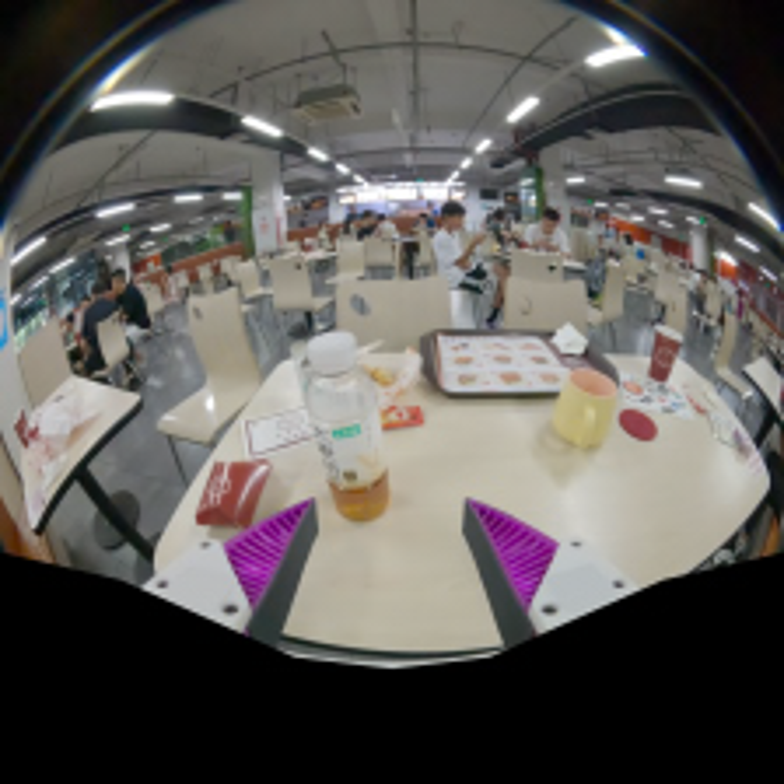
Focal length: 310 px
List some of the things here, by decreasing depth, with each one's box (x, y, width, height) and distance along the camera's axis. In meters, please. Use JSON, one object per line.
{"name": "beige chair", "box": [364, 238, 35, 38], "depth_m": 3.648}
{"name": "beige chair", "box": [326, 238, 38, 46], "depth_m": 3.456}
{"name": "beige chair", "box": [270, 256, 62, 76], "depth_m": 2.079}
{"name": "beige chair", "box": [511, 248, 53, 36], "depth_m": 1.721}
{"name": "beige chair", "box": [588, 266, 35, 80], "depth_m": 1.720}
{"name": "beige chair", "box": [158, 287, 104, 193], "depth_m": 1.265}
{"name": "beige chair", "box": [336, 276, 116, 78], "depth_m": 0.909}
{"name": "beige chair", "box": [504, 276, 84, 60], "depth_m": 0.860}
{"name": "brown serving tray", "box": [420, 329, 200, 70], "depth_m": 0.673}
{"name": "crumpled white napkin", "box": [553, 322, 35, 32], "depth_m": 0.660}
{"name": "food wrapper", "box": [364, 350, 60, 60], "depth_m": 0.516}
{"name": "red sauce packet", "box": [382, 406, 42, 24], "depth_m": 0.482}
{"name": "dark red round coaster", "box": [620, 410, 38, 31], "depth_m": 0.420}
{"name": "yellow mug", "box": [553, 368, 63, 80], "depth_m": 0.358}
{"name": "red food box", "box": [196, 458, 77, 70], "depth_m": 0.315}
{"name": "clear plastic bottle", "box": [304, 332, 84, 190], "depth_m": 0.248}

